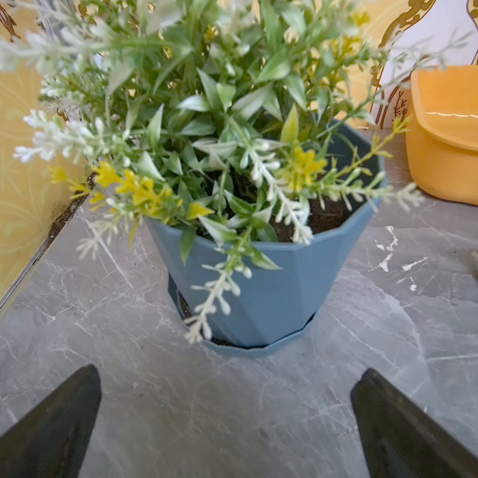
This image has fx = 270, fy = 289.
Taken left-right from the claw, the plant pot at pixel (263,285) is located 0.7 in right.
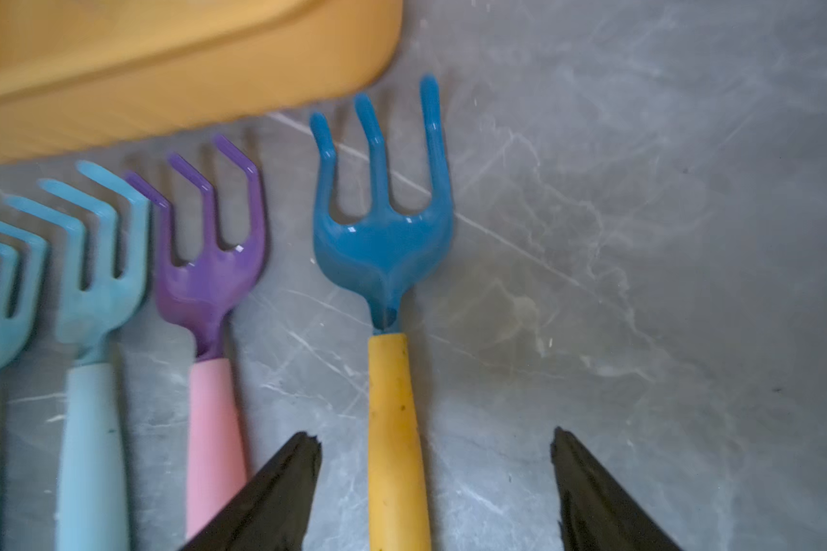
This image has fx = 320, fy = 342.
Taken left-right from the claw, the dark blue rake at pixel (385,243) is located 0.9 in left.
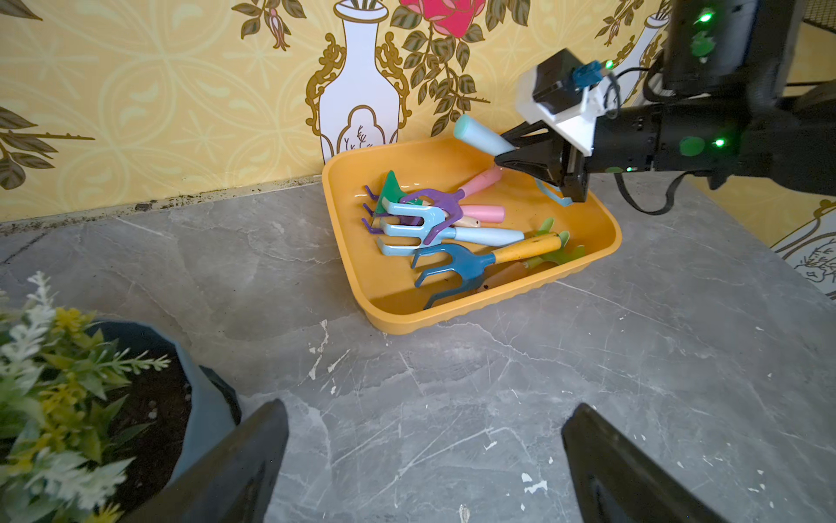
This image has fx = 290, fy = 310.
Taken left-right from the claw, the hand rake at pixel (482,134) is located 2.6 in right.
